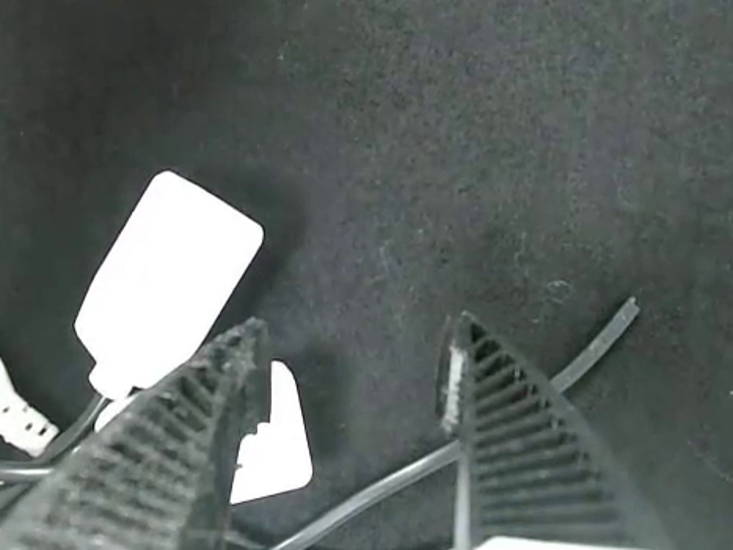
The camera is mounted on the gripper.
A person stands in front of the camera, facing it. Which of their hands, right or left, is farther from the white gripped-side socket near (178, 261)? left
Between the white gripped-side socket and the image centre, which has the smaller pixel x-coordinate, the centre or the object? the object
